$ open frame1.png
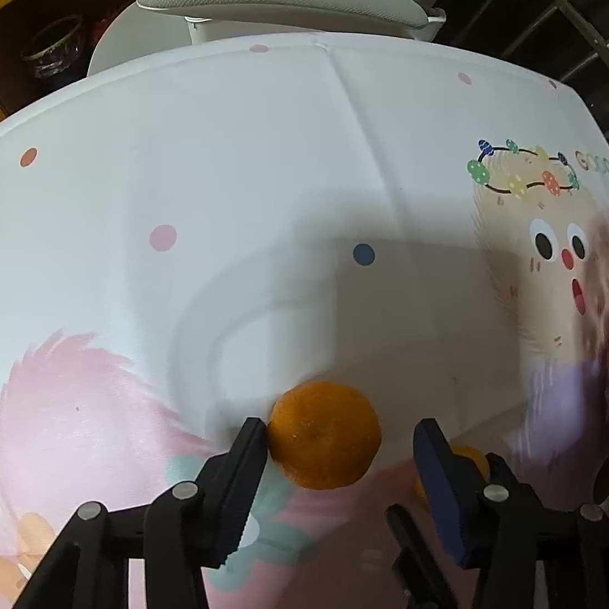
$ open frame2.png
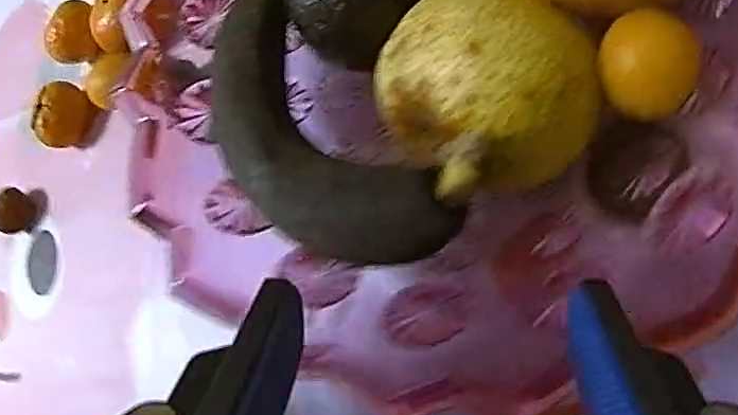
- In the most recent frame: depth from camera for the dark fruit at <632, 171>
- 0.202m
